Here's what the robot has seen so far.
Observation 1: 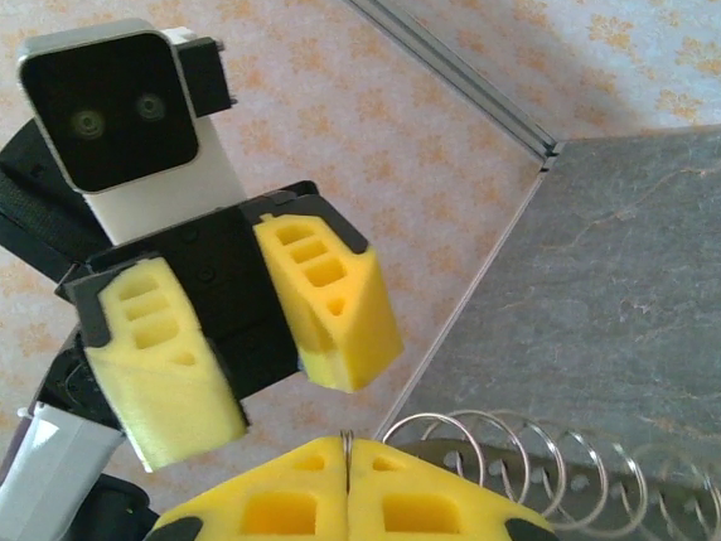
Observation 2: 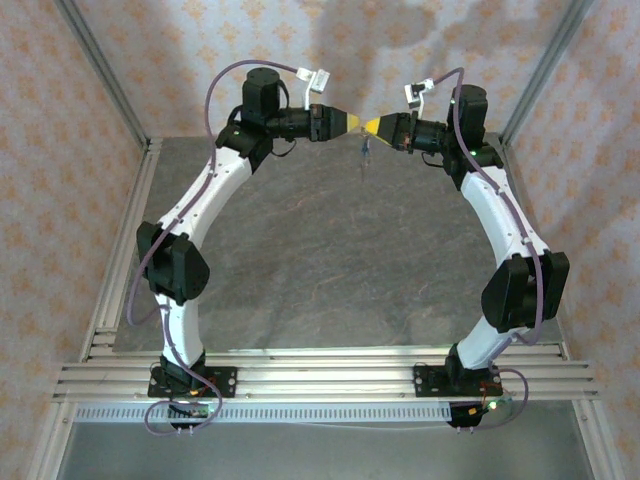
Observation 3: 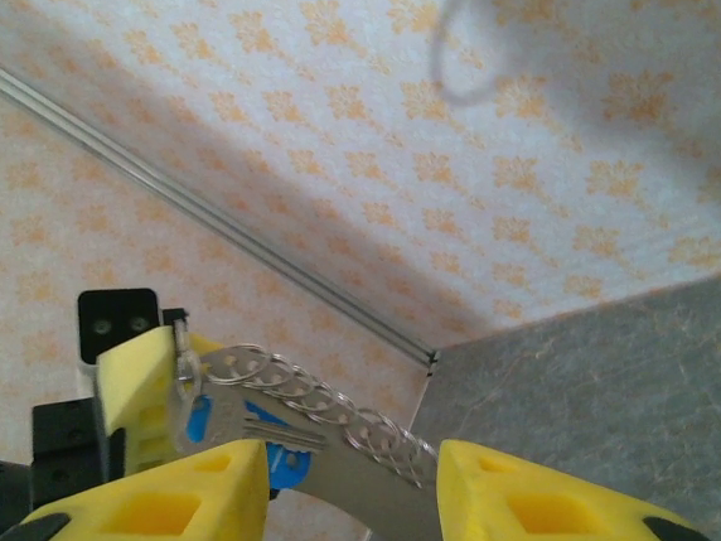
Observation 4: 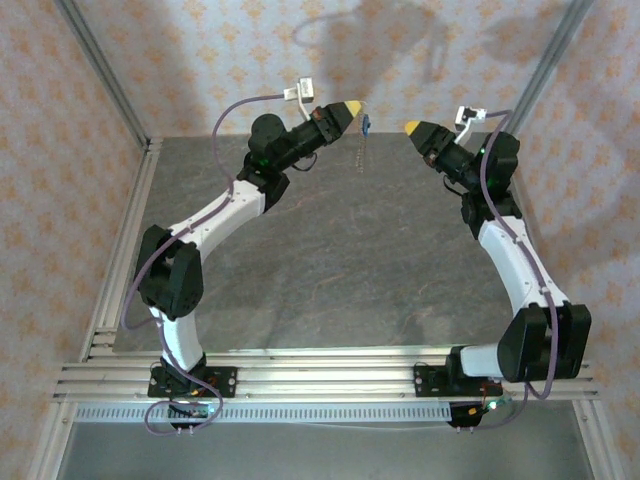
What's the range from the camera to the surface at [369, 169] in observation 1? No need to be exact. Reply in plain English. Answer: The surface at [369, 169] in observation 1 sits about 31 in away.
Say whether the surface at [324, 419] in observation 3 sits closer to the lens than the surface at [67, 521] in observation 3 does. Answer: No.
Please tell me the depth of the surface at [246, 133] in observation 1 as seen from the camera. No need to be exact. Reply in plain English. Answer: The surface at [246, 133] in observation 1 sits about 29 in away.
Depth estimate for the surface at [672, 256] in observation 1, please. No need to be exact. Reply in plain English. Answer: It's roughly 20 in from the lens.
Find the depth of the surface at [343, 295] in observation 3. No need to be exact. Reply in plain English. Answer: 37 in from the camera.
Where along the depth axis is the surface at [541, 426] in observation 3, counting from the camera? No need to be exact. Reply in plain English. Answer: Close to 24 in.
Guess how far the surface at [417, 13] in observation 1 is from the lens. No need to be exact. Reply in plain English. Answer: Around 28 in.
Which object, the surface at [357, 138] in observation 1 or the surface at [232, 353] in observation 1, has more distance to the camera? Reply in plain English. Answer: The surface at [357, 138] in observation 1 is further away.
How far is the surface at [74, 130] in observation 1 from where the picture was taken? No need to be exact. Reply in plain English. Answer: The surface at [74, 130] in observation 1 sits about 6 in away.
